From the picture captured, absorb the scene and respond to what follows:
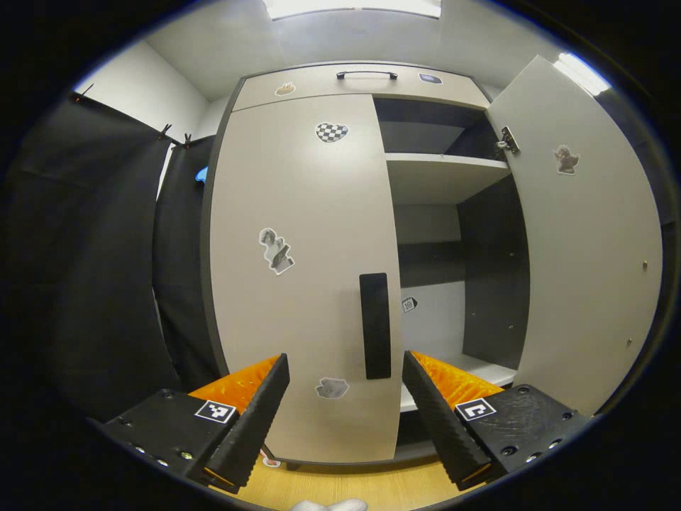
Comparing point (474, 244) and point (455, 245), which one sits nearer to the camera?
point (474, 244)

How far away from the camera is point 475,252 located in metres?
0.490

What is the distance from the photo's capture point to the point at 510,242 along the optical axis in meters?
0.340

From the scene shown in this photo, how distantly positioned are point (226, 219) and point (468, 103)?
0.497m

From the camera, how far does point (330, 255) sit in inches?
11.33

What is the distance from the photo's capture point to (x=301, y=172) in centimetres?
29.6

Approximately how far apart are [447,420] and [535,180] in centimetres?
37.3

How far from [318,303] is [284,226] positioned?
0.399ft

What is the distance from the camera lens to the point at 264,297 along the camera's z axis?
28.3 cm

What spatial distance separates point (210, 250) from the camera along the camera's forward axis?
0.940ft

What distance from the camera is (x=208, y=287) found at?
283 millimetres

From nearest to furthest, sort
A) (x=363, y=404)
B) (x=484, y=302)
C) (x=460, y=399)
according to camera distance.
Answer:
(x=460, y=399) → (x=363, y=404) → (x=484, y=302)

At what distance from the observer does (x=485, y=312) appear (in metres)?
0.441

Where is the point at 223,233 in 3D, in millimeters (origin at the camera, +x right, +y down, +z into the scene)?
(-164, -36, 289)

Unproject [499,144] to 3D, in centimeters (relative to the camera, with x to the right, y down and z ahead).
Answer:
(28.2, -23.0, 28.7)

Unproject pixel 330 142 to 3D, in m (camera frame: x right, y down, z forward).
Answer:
(-0.017, -0.191, 0.300)

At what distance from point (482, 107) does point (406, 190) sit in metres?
0.277

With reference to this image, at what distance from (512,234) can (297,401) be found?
0.488 meters

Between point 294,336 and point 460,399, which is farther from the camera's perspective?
point 294,336

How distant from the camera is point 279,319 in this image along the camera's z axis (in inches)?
11.06

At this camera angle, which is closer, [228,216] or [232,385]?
[232,385]

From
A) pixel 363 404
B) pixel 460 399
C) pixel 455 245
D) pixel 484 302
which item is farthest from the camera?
pixel 455 245

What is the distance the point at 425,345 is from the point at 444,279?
0.229 metres
